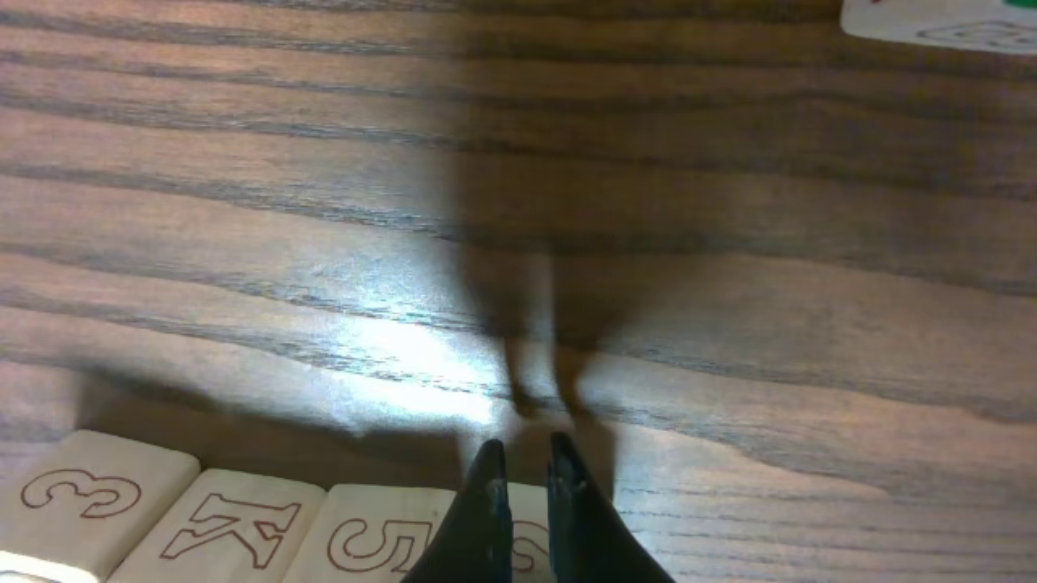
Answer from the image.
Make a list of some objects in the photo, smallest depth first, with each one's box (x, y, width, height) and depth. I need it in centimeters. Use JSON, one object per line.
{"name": "white box", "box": [0, 431, 199, 152], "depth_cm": 10.3}
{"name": "white box", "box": [509, 484, 45, 99], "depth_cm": 10.3}
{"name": "white box", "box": [110, 470, 216, 113], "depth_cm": 10.5}
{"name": "white box", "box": [285, 484, 170, 99], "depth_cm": 10.5}

